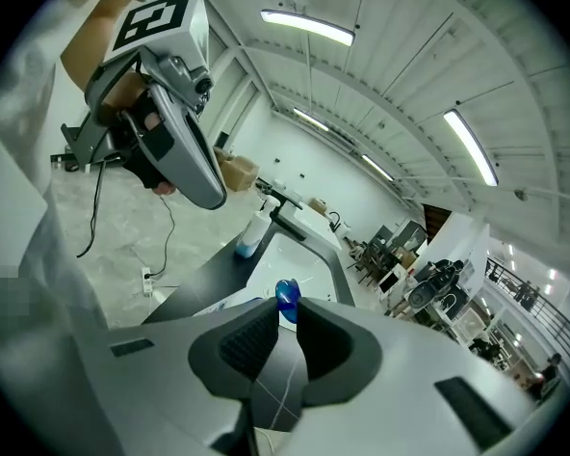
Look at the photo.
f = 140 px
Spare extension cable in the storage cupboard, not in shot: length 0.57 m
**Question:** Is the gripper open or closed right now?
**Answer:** It's mostly closed, with a small blue object at the fingertips.

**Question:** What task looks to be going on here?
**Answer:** Someone seems to be using handheld grippers to handle a small blue item over a table.

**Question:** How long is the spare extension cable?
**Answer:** 0.57 m, per the note

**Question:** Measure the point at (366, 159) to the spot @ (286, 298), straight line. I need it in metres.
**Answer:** around 4.71 meters

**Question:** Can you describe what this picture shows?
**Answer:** A fisheye view of a bright workshop with a curved white ceiling, a dark-topped table with a white basin or tray, and a person's hand holding another gripper device with a square marker on it.

